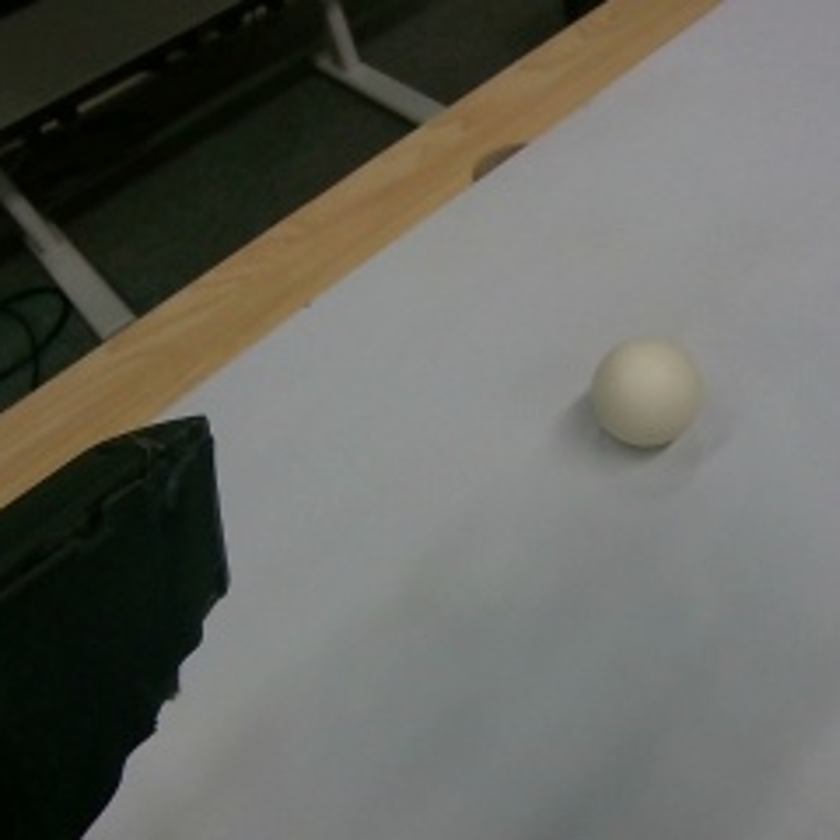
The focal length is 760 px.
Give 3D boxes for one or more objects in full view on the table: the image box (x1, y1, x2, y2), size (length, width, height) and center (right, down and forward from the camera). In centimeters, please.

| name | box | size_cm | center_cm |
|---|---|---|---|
| white ball | [592, 340, 704, 448] | [4.0, 2.7, 3.7] | [8.3, -0.5, 27.0] |

